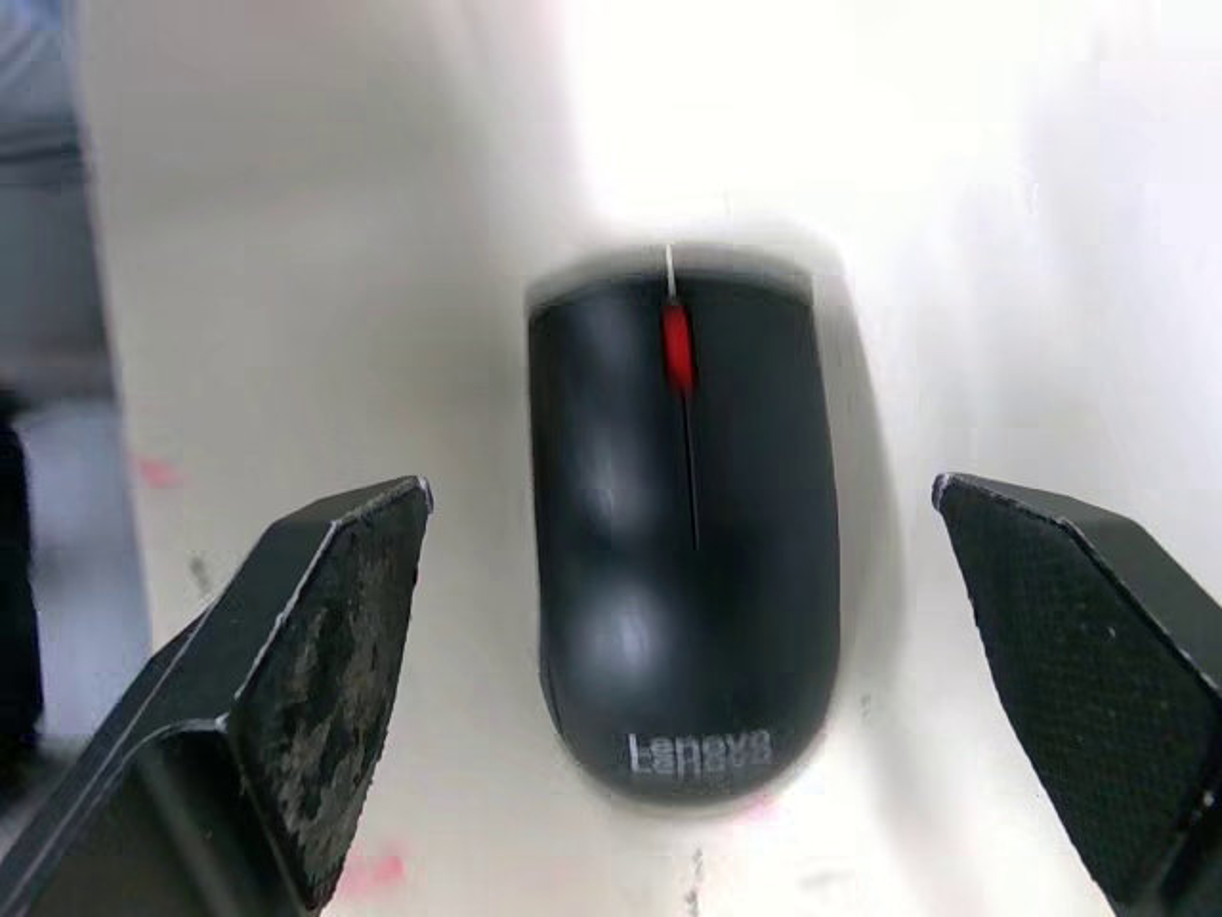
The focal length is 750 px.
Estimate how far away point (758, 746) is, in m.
0.134
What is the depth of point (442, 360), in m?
0.166
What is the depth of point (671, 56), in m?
0.171
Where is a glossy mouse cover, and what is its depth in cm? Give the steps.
Location: (684, 505)
Edges: (676, 271), (697, 800)
Size in pixels = sqrt((697 - 676)^2 + (800 - 271)^2) = 529 px
Physical size: about 9.8 cm
Distance from the camera = focal length * physical size / size in pixels = 750 * 9.8 / 529 = 13.9 cm
